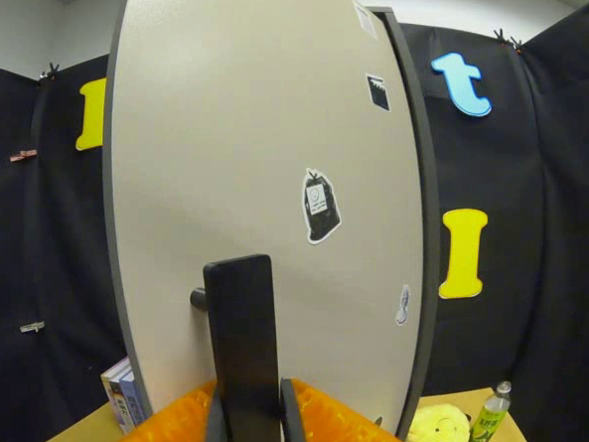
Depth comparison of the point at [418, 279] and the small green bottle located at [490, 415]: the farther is the small green bottle located at [490, 415].
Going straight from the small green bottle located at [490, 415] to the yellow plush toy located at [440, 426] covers 0.110 m.
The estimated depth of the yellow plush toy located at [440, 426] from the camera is 0.486 m.
